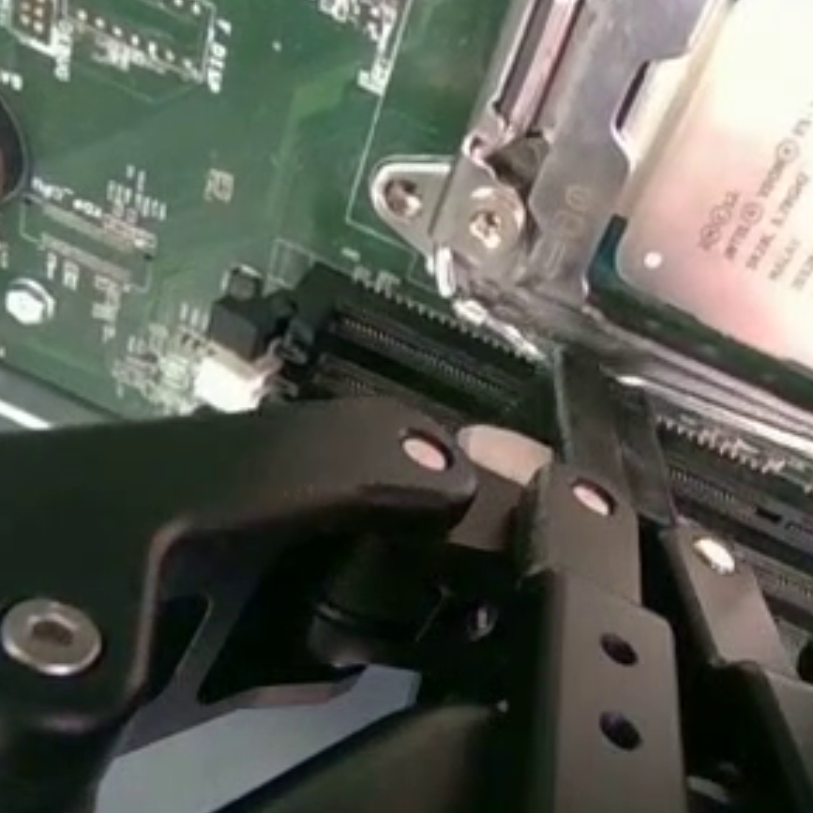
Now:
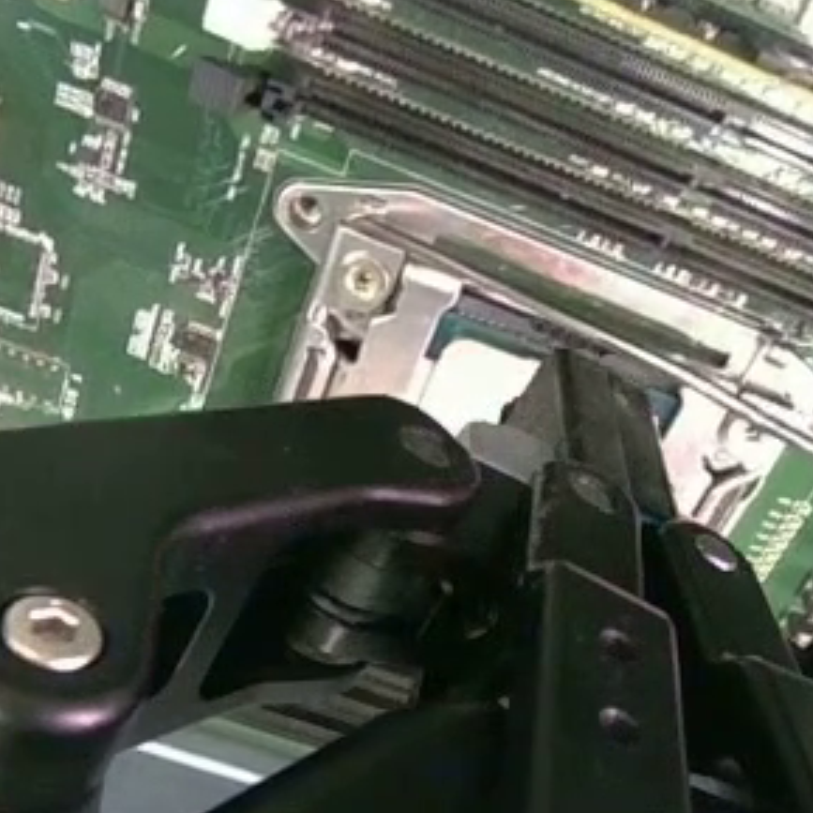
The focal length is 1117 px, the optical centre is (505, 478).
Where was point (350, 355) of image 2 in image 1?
out of view
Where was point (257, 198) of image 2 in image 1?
out of view
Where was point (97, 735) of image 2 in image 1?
on the gripper
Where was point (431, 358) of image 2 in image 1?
out of view
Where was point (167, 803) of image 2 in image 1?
hidden
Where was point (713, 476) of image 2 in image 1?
out of view
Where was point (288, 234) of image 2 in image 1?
out of view
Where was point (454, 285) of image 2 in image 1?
out of view
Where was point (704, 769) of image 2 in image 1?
on the gripper
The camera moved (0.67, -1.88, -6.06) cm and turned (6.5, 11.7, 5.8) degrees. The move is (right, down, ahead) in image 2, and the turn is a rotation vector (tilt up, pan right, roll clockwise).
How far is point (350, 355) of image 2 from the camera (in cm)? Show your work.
Match in image 1: out of view, so can't triangulate
Depth by eye ≈ 18.8 cm
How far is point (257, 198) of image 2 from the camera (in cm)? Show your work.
Match in image 1: out of view, so can't triangulate
Depth by eye ≈ 17.9 cm
